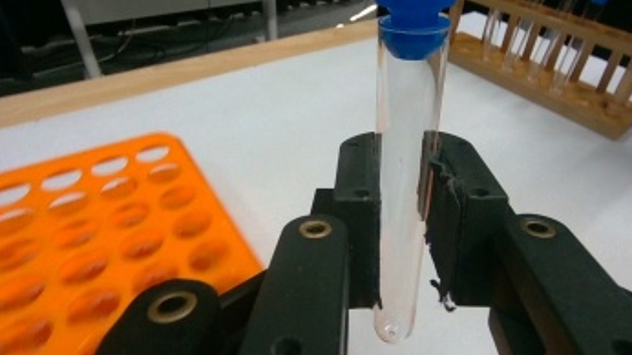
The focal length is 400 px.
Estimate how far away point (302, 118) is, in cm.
36.1
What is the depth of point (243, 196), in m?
0.275
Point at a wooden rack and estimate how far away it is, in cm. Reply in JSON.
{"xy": [600, 108], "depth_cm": 39.2}
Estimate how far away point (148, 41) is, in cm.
190.8
